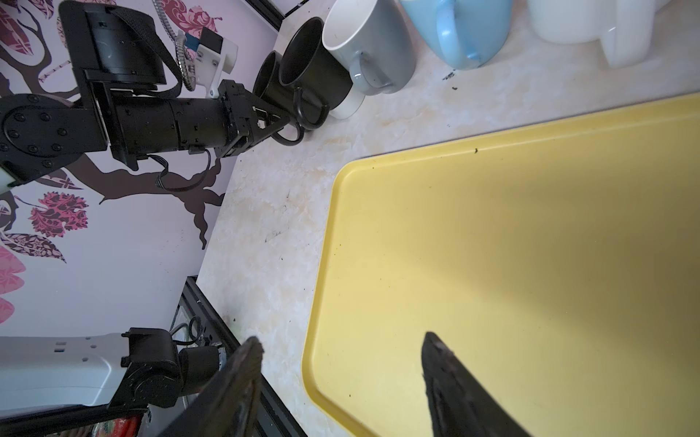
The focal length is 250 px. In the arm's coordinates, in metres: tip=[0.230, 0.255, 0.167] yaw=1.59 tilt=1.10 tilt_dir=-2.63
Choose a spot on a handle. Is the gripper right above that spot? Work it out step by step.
Handle: at (625, 41)
Spot straight below the gripper: (471, 343)
Error right in the picture ≈ 0.138 m
Error up in the picture ≈ 0.164 m
Picture right, in the arm's axes = (cos(yaw), sin(yaw)) = (cos(1.59), sin(1.59)) = (-0.019, 1.000)
Picture up, in the arm's axes = (-sin(yaw), cos(yaw)) = (-1.000, -0.019)
Move = error right · picture right + error up · picture up = 0.138 · (-0.019, 1.000) + 0.164 · (-1.000, -0.019) = (-0.167, 0.135) m
Goal = tip + move = (0.230, 0.255) + (-0.167, 0.135) = (0.063, 0.390) m
Distance to move = √((-0.167)² + 0.135²) = 0.215 m
Lined up (within 0.02 m)? 0.215 ≥ 0.02, so no
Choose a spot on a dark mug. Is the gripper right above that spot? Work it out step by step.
Dark mug: at (278, 94)
Spot straight below the gripper: (471, 343)
Error right in the picture ≈ -0.168 m
Error up in the picture ≈ 0.296 m
Picture right, in the arm's axes = (cos(yaw), sin(yaw)) = (cos(1.59), sin(1.59)) = (-0.019, 1.000)
Picture up, in the arm's axes = (-sin(yaw), cos(yaw)) = (-1.000, -0.019)
Move = error right · picture right + error up · picture up = -0.168 · (-0.019, 1.000) + 0.296 · (-1.000, -0.019) = (-0.293, -0.174) m
Goal = tip + move = (0.230, 0.255) + (-0.293, -0.174) = (-0.063, 0.081) m
Distance to move = √((-0.293)² + (-0.174)²) = 0.341 m
Lined up (within 0.02 m)? 0.341 ≥ 0.02, so no
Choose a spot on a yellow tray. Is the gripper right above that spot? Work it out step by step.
Yellow tray: at (526, 246)
Spot straight below the gripper: (471, 343)
Error right in the picture ≈ 0.053 m
Error up in the picture ≈ 0.064 m
Picture right, in the arm's axes = (cos(yaw), sin(yaw)) = (cos(1.59), sin(1.59)) = (-0.019, 1.000)
Picture up, in the arm's axes = (-sin(yaw), cos(yaw)) = (-1.000, -0.019)
Move = error right · picture right + error up · picture up = 0.053 · (-0.019, 1.000) + 0.064 · (-1.000, -0.019) = (-0.065, 0.052) m
Goal = tip + move = (0.230, 0.255) + (-0.065, 0.052) = (0.165, 0.307) m
Distance to move = √((-0.065)² + 0.052²) = 0.083 m
Lined up (within 0.02 m)? 0.083 ≥ 0.02, so no
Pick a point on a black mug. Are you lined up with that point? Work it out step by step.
Black mug: at (312, 71)
Spot straight below the gripper: (471, 343)
Error right in the picture ≈ -0.094 m
Error up in the picture ≈ 0.277 m
Picture right, in the arm's axes = (cos(yaw), sin(yaw)) = (cos(1.59), sin(1.59)) = (-0.019, 1.000)
Picture up, in the arm's axes = (-sin(yaw), cos(yaw)) = (-1.000, -0.019)
Move = error right · picture right + error up · picture up = -0.094 · (-0.019, 1.000) + 0.277 · (-1.000, -0.019) = (-0.275, -0.099) m
Goal = tip + move = (0.230, 0.255) + (-0.275, -0.099) = (-0.045, 0.156) m
Distance to move = √((-0.275)² + (-0.099)²) = 0.292 m
Lined up (within 0.02 m)? 0.292 ≥ 0.02, so no
